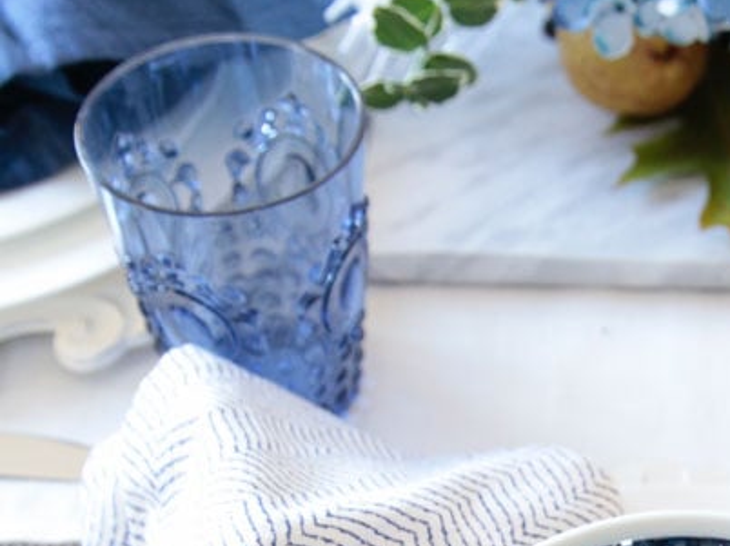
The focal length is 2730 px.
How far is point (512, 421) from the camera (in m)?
0.888
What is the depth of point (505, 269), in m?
0.941
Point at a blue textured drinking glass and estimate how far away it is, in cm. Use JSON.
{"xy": [238, 202], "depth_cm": 89.9}
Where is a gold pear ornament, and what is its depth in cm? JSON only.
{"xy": [632, 73], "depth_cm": 93.8}
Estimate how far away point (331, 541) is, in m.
0.741
